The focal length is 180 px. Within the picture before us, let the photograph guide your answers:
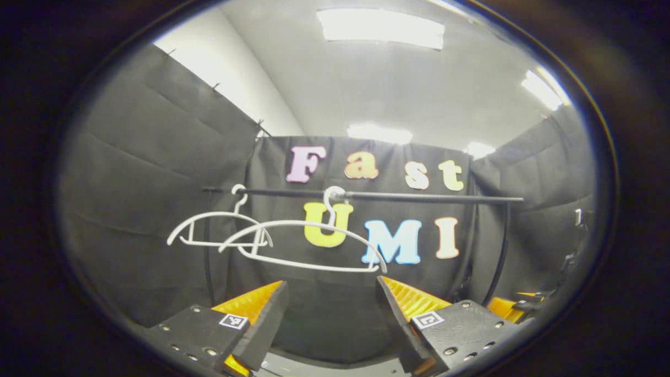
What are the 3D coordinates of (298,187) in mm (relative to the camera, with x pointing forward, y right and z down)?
(1254, -261, -10)

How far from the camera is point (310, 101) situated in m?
2.401

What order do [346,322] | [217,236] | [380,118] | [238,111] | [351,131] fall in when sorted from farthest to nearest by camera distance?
[351,131] > [380,118] > [238,111] > [217,236] > [346,322]

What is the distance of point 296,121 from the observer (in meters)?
2.764

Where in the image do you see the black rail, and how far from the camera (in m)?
(419, 197), 0.360 m

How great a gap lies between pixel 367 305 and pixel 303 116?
305.7 cm

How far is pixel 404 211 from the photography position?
1.069 m

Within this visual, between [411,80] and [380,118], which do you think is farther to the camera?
[380,118]

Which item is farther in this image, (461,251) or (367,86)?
(367,86)

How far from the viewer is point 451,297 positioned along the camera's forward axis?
67.4 centimetres

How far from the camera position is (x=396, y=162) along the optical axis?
1.231 m

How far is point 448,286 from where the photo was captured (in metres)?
0.772

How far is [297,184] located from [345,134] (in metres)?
2.289

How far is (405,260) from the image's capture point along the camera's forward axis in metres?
0.927

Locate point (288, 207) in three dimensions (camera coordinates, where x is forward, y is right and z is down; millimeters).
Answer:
(1199, -327, 153)

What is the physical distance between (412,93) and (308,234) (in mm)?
2326

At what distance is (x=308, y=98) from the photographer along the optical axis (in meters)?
2.344

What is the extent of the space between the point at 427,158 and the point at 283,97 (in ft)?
7.540
